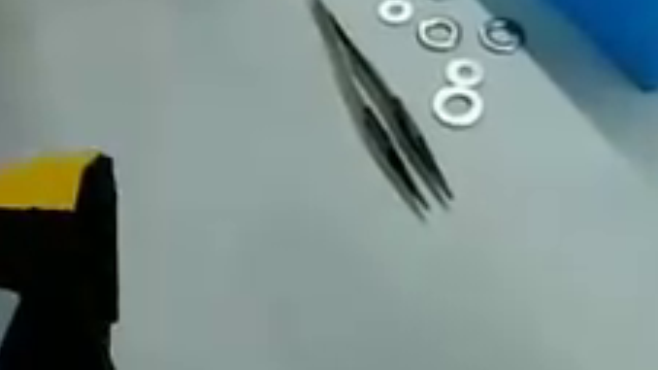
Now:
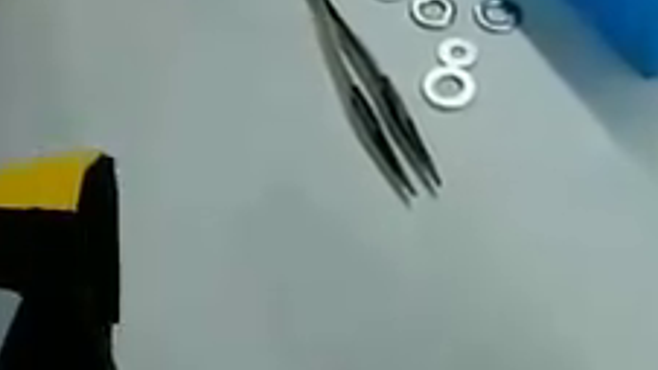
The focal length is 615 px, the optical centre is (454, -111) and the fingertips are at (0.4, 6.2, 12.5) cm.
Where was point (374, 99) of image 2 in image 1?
[387, 120]
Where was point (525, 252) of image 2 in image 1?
[533, 261]
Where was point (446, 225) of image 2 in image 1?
[453, 240]
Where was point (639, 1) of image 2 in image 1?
[637, 18]
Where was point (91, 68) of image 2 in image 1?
[104, 97]
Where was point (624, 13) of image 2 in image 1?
[623, 30]
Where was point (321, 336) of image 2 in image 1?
[335, 347]
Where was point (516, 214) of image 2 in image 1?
[524, 225]
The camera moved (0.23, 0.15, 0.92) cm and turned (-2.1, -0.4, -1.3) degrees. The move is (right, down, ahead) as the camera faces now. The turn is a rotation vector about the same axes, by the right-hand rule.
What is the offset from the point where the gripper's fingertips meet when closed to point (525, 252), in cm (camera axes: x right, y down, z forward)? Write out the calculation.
In image 1: (533, 261)
Lens distortion: too large to triangulate
Estimated depth ≈ 17.0 cm
Right of the camera ≈ 2.2 cm
Down from the camera ≈ 11.5 cm
From the fingertips = (right, down, depth) − fingertips = (2.2, 11.5, 17.0) − (0.4, 6.2, 12.5) = (1.8, 5.3, 4.5) cm
Would closing now pinch that exact spot? no
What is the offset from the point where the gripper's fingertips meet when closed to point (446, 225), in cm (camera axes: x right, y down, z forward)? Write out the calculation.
In image 1: (453, 240)
Lens distortion: too large to triangulate
Estimated depth ≈ 17.7 cm
Right of the camera ≈ -0.3 cm
Down from the camera ≈ 10.8 cm
From the fingertips = (right, down, depth) − fingertips = (-0.3, 10.8, 17.7) − (0.4, 6.2, 12.5) = (-0.7, 4.6, 5.2) cm
Would closing now pinch that exact spot? no
